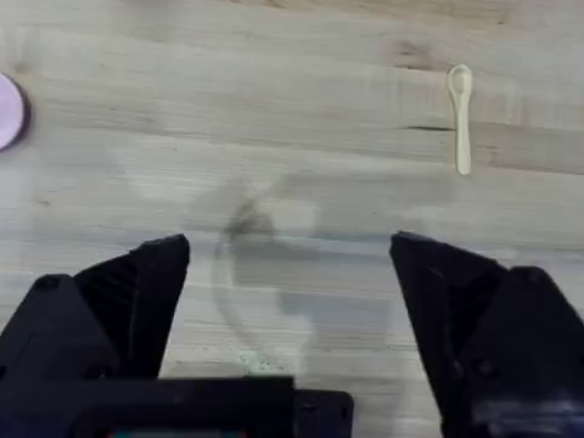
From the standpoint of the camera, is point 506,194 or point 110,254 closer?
point 110,254

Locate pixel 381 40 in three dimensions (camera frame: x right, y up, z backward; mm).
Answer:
(90, 179, -445)

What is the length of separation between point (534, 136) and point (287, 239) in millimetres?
278

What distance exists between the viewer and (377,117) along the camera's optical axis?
44.9cm

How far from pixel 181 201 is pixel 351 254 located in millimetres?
177

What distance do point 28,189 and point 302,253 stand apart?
0.893 ft

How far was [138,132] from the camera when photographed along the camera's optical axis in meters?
0.43

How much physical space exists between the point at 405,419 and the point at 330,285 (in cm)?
16.3

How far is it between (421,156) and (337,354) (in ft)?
0.72

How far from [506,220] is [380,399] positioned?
228 mm

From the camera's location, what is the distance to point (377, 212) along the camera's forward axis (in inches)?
17.87

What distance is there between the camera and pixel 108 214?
0.43 m

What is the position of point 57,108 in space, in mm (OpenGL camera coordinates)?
(-225, 106, -422)

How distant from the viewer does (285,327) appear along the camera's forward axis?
1.483 feet

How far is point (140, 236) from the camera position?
435mm

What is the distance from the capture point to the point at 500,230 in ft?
1.53

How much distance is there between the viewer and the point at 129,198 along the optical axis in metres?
0.43

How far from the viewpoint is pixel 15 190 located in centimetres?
42.2

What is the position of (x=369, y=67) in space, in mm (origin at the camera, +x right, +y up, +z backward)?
(77, 152, -446)

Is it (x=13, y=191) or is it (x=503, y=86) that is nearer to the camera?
(x=13, y=191)
